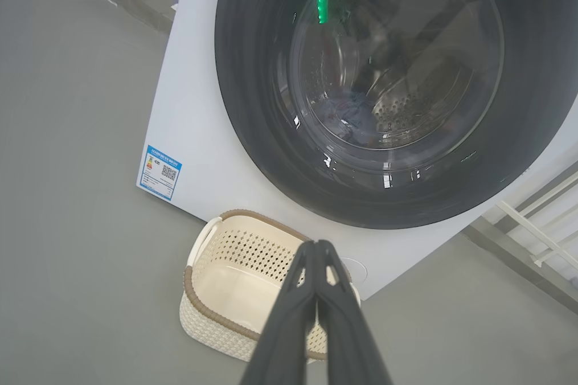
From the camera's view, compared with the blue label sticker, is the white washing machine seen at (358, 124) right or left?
Right.

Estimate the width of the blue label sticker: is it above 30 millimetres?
Yes.

